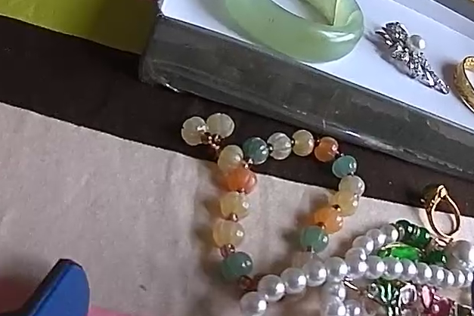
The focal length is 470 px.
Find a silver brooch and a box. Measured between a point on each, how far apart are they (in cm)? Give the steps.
Silver brooch: pixel (405, 46), depth ≈ 27.1 cm
Box: pixel (364, 97), depth ≈ 18.2 cm
Gap across the image ≈ 5.7 cm
Depth gap = 27.1 − 18.2 = 8.9 cm
Straight-line distance = √(gap across the image² + depth gap²) = √(5.7² + 8.9²) = 10.6 cm
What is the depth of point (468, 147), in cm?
20.6
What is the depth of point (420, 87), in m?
0.27
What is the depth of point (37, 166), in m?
0.14
